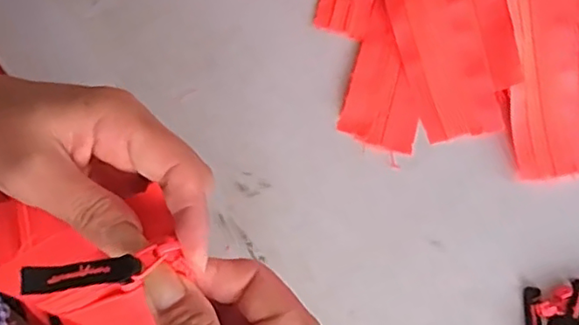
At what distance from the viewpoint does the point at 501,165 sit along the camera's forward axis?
495 mm

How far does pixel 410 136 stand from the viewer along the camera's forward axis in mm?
504

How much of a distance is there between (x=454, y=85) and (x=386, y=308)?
7.74 inches

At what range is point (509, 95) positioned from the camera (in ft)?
1.650

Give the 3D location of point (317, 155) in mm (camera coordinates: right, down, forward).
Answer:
(22, -6, 491)

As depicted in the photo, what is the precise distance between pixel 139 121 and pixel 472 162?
32.9cm

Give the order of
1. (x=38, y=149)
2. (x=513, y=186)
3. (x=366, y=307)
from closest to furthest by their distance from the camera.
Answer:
(x=38, y=149) → (x=366, y=307) → (x=513, y=186)

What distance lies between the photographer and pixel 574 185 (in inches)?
19.52

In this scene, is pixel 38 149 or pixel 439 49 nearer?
pixel 38 149

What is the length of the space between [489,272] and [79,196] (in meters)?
0.338

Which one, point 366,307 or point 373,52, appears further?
point 373,52

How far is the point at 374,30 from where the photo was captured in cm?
53.1

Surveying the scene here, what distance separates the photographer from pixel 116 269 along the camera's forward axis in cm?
22.9

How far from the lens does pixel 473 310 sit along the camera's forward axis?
0.458 m

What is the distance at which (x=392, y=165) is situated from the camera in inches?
19.44

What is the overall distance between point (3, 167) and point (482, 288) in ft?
1.182

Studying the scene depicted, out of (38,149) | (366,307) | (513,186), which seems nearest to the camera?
(38,149)

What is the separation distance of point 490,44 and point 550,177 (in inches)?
4.62

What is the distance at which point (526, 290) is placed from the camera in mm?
468

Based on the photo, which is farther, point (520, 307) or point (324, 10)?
point (324, 10)

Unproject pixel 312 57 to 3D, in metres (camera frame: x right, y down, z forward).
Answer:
(0.020, -0.092, 0.519)

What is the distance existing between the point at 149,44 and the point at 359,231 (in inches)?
9.46

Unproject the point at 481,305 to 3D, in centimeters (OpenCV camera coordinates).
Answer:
(14.2, 10.6, 45.9)
